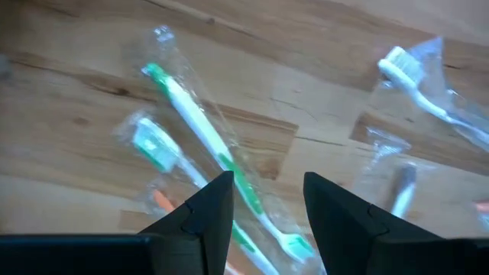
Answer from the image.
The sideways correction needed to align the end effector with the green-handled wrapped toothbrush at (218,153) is 3 cm left.
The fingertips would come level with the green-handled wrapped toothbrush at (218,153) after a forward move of 4 cm.
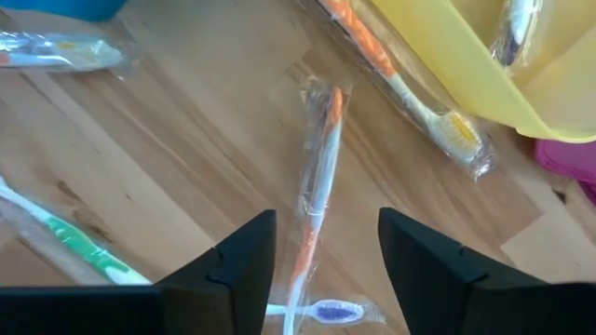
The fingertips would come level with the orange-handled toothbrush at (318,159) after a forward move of 7 cm.
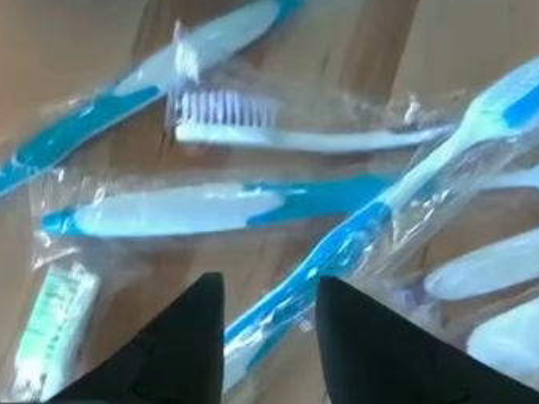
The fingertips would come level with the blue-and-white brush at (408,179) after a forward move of 6 cm.
